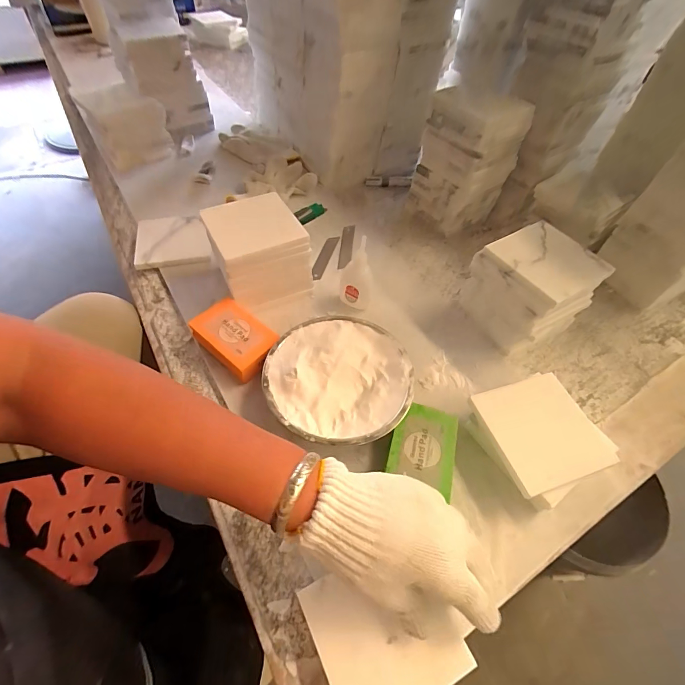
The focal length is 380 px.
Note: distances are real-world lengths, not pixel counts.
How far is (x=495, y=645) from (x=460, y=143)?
1.140m

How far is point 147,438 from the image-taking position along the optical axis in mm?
240

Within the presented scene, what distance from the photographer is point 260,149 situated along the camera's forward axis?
70.5cm

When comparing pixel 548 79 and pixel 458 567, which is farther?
pixel 548 79

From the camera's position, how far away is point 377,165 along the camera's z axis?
2.282 ft

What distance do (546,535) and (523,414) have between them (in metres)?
0.107

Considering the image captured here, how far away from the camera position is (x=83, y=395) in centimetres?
23.2

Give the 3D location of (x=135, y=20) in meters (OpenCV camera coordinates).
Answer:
(-0.383, -0.593, 0.701)

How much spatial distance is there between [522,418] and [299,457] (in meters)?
0.228

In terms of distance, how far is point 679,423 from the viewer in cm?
43.6

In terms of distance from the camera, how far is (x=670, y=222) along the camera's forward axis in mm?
462

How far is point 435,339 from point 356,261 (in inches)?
5.49

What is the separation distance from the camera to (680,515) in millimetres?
1190

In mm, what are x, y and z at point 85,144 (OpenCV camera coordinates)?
(-513, -395, 757)

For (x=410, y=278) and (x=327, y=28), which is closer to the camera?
(x=410, y=278)

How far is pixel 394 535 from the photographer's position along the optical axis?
240mm

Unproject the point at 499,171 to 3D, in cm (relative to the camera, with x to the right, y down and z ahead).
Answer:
(23.3, -25.3, 56.2)

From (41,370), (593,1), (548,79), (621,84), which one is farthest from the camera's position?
(621,84)

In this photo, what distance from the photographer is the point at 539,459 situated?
341 millimetres

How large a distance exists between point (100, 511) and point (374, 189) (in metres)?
0.650

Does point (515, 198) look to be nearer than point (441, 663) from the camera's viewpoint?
No

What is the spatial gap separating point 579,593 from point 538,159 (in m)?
1.107

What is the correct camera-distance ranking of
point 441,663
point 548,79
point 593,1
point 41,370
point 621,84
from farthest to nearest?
point 621,84 > point 548,79 > point 593,1 > point 441,663 > point 41,370
